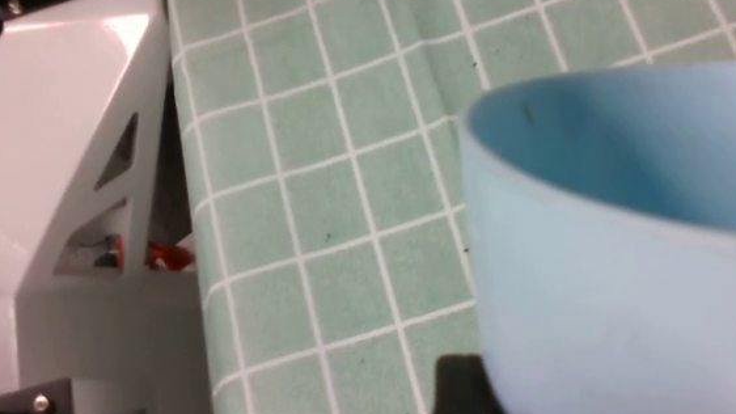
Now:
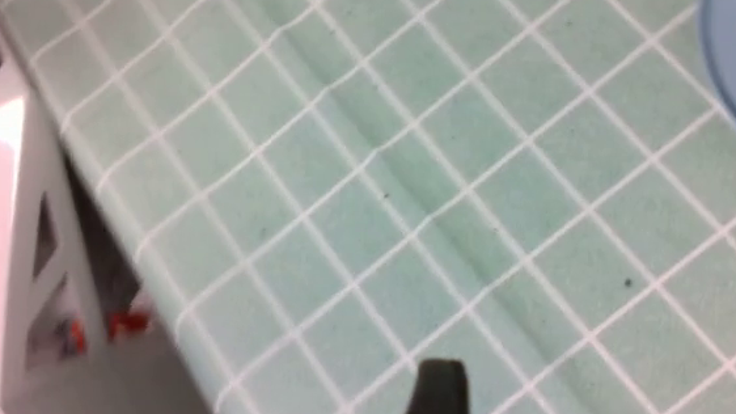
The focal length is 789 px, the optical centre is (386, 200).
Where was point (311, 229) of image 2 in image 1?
[377, 253]
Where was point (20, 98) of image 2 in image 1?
[147, 14]
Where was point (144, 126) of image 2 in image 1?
[255, 87]
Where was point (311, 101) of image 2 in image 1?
[426, 125]
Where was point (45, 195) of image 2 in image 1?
[135, 116]
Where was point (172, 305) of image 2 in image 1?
[212, 270]
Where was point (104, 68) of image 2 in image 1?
[238, 16]
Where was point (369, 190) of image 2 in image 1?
[452, 237]
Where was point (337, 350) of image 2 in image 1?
[356, 384]
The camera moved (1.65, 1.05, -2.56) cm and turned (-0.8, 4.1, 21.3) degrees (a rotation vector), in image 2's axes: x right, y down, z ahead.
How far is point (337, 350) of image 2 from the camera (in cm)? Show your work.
Match in image 1: (356, 384)
Lens distortion: small
Corrected for the turn = (356, 384) rotated by (0.8, -4.1, -21.3) degrees = (368, 382)
Parallax in y = 382 − 350 = 32 px
Pixels from centre = 382 − 200 = 182 px
Depth = (focal length × move down − pixels from centre × move ahead) / parallax = (789 × 1.05 − 182 × (-2.56)) / 32 = (828.45 − (-465.92)) / 32 = 1294.37 / 32 = 40.4 cm
